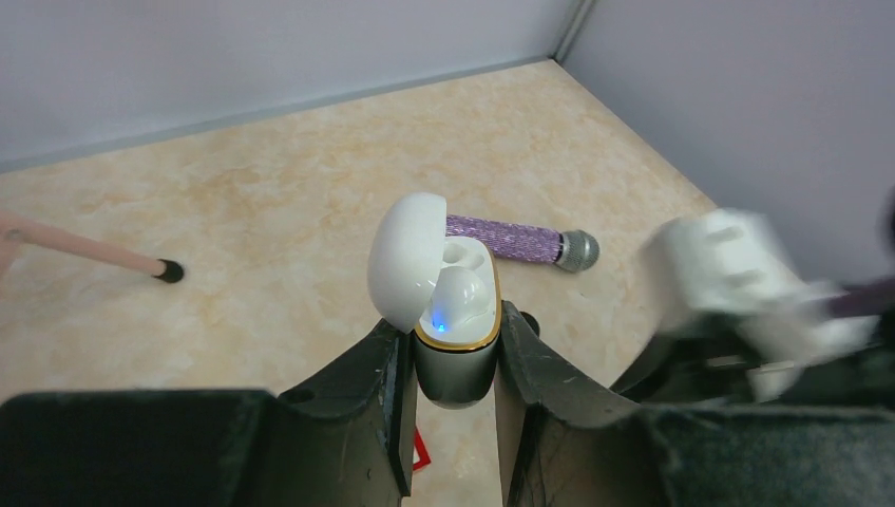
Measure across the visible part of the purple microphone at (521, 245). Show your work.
Actual span ≈ 4.0 cm
Endpoints: (520, 260), (524, 225)
Apparent span = √((524 - 520)² + (260 - 225)²) = 35 px
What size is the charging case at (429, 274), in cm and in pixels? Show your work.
Actual span ≈ 5.4 cm
Endpoints: (391, 206), (491, 383)
Apparent span = √((491 - 391)² + (383 - 206)²) = 203 px
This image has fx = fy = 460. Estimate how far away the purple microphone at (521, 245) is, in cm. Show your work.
Depth = focal length × actual span / apparent span = 460 × 4.0 / 35 = 52.6 cm
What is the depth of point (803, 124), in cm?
67.8
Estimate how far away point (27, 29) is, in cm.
39.1
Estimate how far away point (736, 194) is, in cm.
78.4
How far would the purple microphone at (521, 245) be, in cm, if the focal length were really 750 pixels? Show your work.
Depth = focal length × actual span / apparent span = 750 × 4.0 / 35 = 85.7 cm
